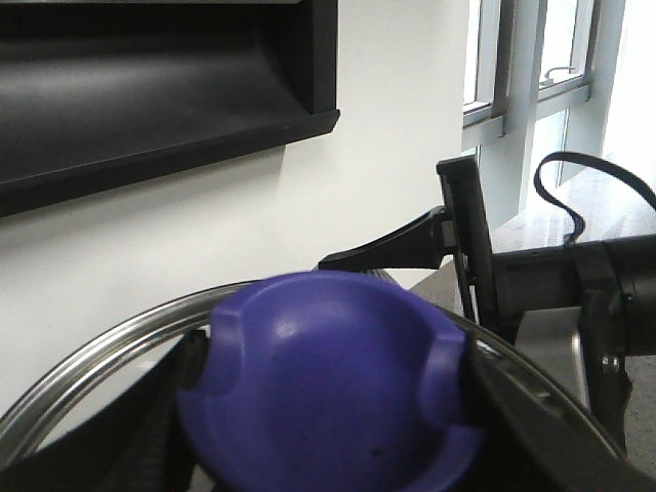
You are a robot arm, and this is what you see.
In this picture, how far from the camera is the spot at (439, 140)? (in inches)

Maybe 30.3 in.

camera to the spot at (369, 438) longer than camera to the spot at (352, 322)?

no

Is the spot at (352, 452) or the spot at (239, 173) the nearer one?

The nearer one is the spot at (352, 452).

Tell me if the spot at (568, 443) is beyond 1.5 in from the camera.

yes

